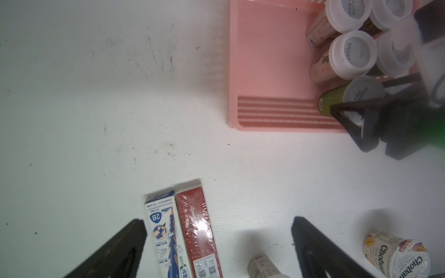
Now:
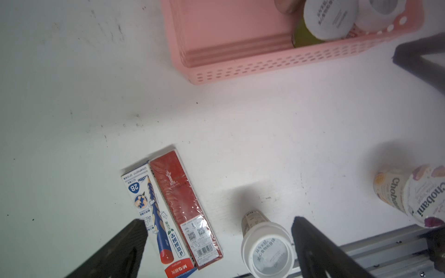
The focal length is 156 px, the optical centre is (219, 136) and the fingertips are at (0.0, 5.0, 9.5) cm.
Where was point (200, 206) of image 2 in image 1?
[215, 245]
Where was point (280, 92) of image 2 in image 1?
[300, 150]
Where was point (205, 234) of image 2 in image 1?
[215, 273]
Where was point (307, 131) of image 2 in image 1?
[317, 188]
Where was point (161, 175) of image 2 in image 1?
[184, 209]
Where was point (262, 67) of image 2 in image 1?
[291, 128]
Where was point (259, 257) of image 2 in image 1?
out of view
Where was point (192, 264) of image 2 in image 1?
out of view
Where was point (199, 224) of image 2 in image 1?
[211, 263]
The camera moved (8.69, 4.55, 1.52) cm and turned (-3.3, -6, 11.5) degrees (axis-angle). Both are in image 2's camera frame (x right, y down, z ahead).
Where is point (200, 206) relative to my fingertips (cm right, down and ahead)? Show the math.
Same point in image 1: (215, 245)
Lens distortion: small
Corrected for the turn = (215, 245) rotated by (3.3, 6, -11.5) degrees = (251, 230)
Shift in x = 251 - 200 = 51 px
Pixels from centre = 251 - 219 = 32 px
Depth = (focal length * move right - pixels from centre * move ahead) / shift = (156 * 8.69 - 32 * 1.52) / 51 = (1355.64 - 48.64) / 51 = 1307 / 51 = 25.6 cm
Right of the camera ≈ -3.2 cm
Down from the camera ≈ 10.8 cm
Offset = (right, down, depth) - fingertips = (-3.2, 10.8, 25.6) - (0.0, 5.0, 9.5) = (-3.2, 5.8, 16.1) cm
Between the fingers? no
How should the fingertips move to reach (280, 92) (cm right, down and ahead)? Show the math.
Same point in image 1: (300, 150)
Lens distortion: small
Corrected for the turn = (300, 150) rotated by (3.3, 6, -11.5) degrees = (322, 122)
Shift in x = 322 - 280 = 42 px
Pixels from centre = 322 - 219 = 103 px
Depth = (focal length * move right - pixels from centre * move ahead) / shift = (156 * 8.69 - 103 * 1.52) / 42 = (1355.64 - 156.56) / 42 = 1199.08 / 42 = 28.5 cm
Right of the camera ≈ 11.1 cm
Down from the camera ≈ -7.6 cm
Offset = (right, down, depth) - fingertips = (11.1, -7.6, 28.5) - (0.0, 5.0, 9.5) = (11.1, -12.6, 19.0) cm
Between the fingers? no
